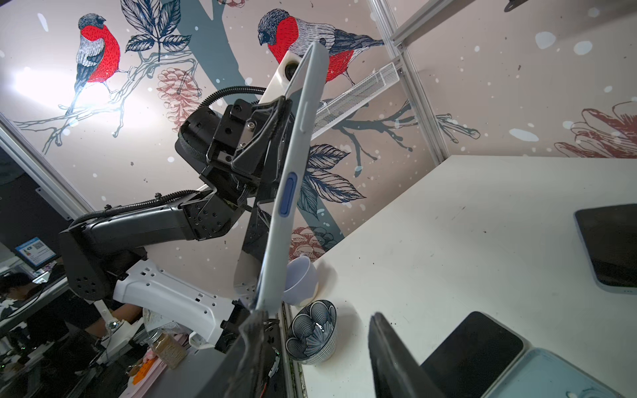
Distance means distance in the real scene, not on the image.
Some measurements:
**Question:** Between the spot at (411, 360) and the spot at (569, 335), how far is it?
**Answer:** approximately 35.6 cm

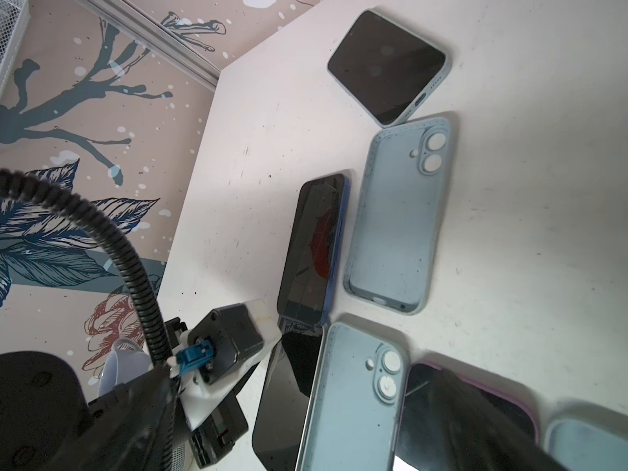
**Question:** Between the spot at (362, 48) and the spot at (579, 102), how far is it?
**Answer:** approximately 20.6 cm

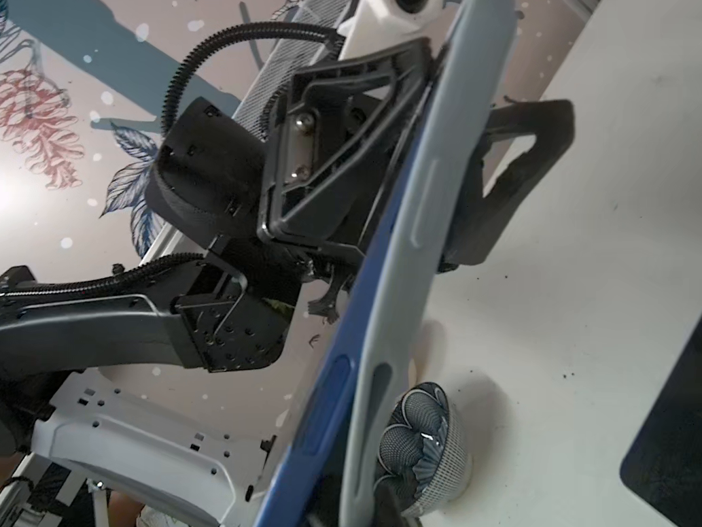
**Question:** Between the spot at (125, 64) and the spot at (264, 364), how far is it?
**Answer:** approximately 55.8 cm

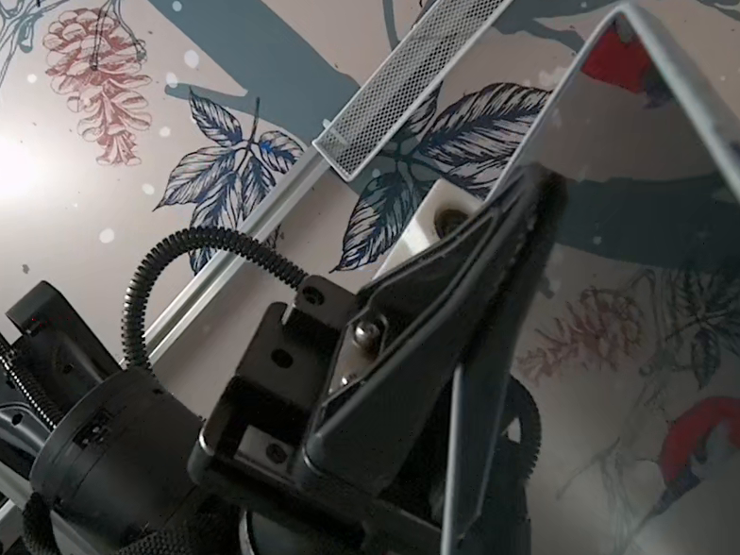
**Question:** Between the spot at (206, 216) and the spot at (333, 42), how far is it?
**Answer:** approximately 23.3 cm

